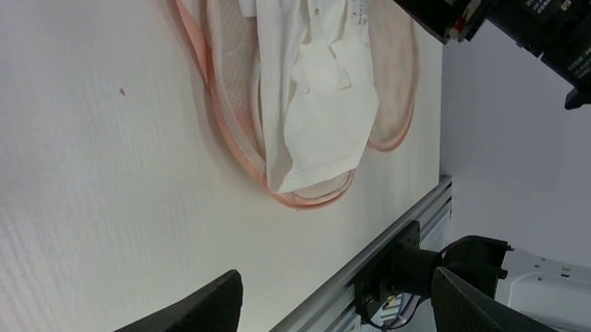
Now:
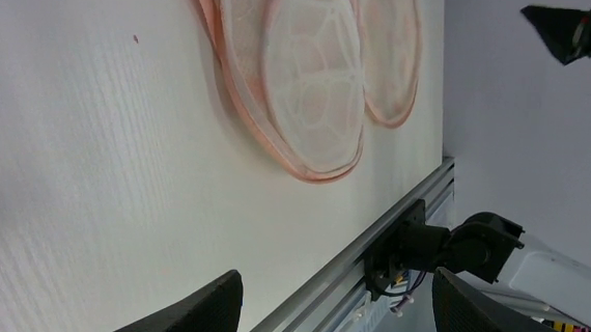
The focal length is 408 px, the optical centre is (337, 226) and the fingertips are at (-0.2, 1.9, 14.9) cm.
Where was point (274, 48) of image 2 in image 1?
[263, 81]
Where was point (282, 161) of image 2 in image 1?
[269, 188]
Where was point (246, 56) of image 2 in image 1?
[235, 88]
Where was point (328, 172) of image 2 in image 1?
[317, 198]
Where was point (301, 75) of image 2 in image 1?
[291, 106]
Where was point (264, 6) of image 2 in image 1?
[255, 41]
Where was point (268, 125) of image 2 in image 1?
[255, 155]
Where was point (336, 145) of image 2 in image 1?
[326, 173]
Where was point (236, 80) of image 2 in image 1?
[225, 111]
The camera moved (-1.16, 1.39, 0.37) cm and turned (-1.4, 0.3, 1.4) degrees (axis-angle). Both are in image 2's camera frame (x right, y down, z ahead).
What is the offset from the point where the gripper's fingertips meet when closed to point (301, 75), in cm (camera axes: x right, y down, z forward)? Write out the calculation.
Match in image 1: (291, 106)
Lens distortion: small
Corrected for the turn = (291, 106) rotated by (1.4, -0.3, -1.4) degrees = (285, 96)
Shift in y = 96 - 75 = 21 px
Pixels from centre = 96 - 226 = -130 px
Depth = (focal length · move down - pixels from centre · move ahead) / shift = (408 · 1.39 - (-130) · 0.37) / 21 = (567.12 - (-48.1)) / 21 = 615.22 / 21 = 29.3 cm
Right of the camera ≈ -2.6 cm
Down from the camera ≈ -11.0 cm
Offset = (right, down, depth) - fingertips = (-2.6, -11.0, 29.3) - (-0.2, 1.9, 14.9) = (-2.4, -12.9, 14.4) cm
Between the fingers? no
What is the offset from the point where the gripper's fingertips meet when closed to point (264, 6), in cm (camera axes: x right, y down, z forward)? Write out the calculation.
Match in image 1: (255, 41)
Lens distortion: small
Corrected for the turn = (255, 41) rotated by (1.4, -0.3, -1.4) degrees = (247, 31)
Shift in y = 31 - 6 = 25 px
Pixels from centre = 31 - 226 = -195 px
Depth = (focal length · move down - pixels from centre · move ahead) / shift = (408 · 1.39 - (-195) · 0.37) / 25 = (567.12 - (-72.15)) / 25 = 639.27 / 25 = 25.6 cm
Right of the camera ≈ -4.6 cm
Down from the camera ≈ -14.0 cm
Offset = (right, down, depth) - fingertips = (-4.6, -14.0, 25.6) - (-0.2, 1.9, 14.9) = (-4.4, -15.9, 10.7) cm
Between the fingers? no
